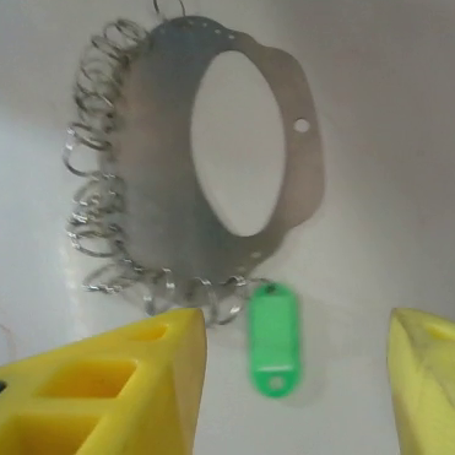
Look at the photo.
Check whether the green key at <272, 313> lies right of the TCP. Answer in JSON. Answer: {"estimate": false}
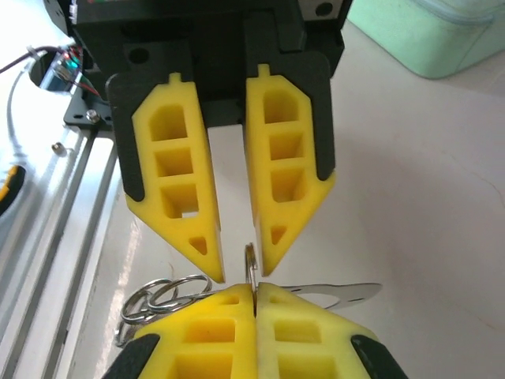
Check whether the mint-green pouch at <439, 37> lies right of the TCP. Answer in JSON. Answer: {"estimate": true}
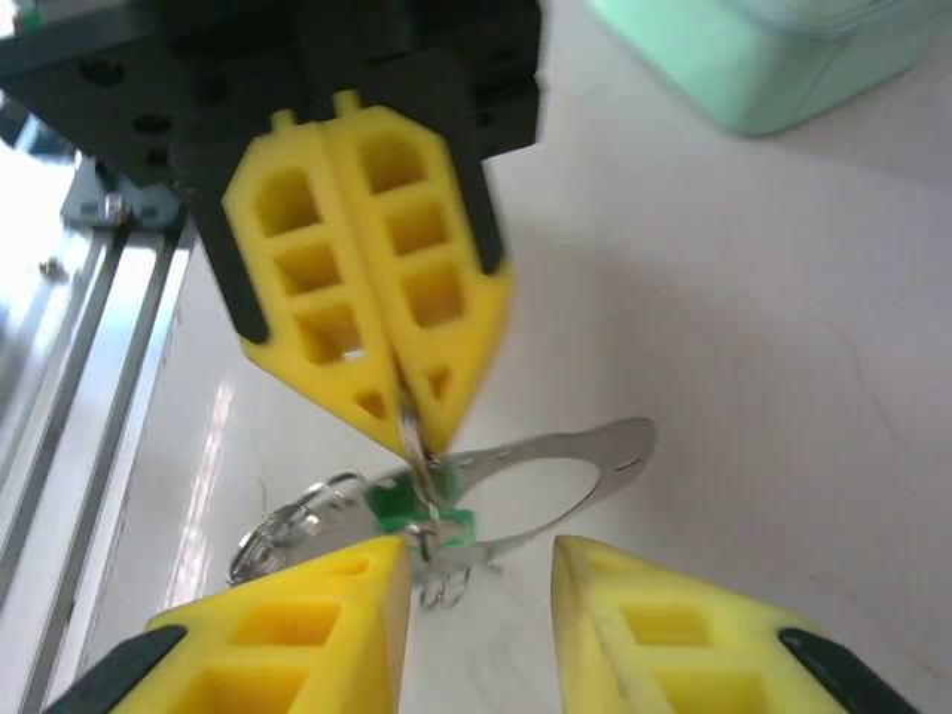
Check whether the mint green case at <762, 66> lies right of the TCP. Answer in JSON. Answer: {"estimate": true}
